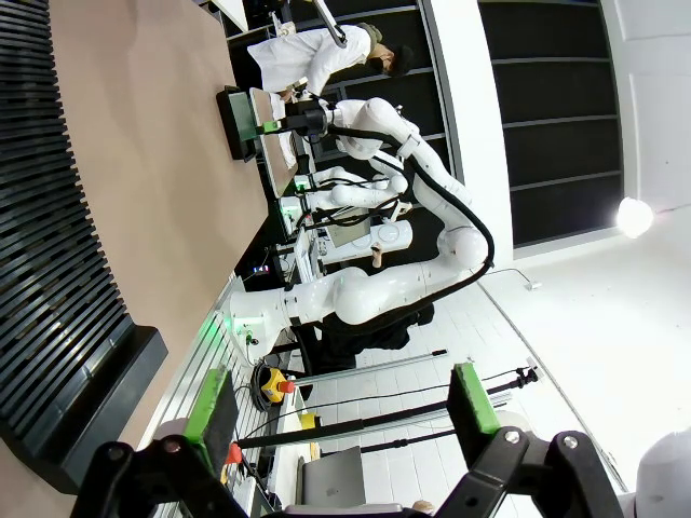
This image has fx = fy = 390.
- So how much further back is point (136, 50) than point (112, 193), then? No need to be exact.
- 7 cm
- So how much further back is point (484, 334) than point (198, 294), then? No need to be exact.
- 363 cm
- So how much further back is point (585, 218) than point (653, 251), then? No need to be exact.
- 83 cm
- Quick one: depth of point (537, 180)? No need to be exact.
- 506 cm
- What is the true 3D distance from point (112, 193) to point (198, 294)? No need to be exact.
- 22 cm
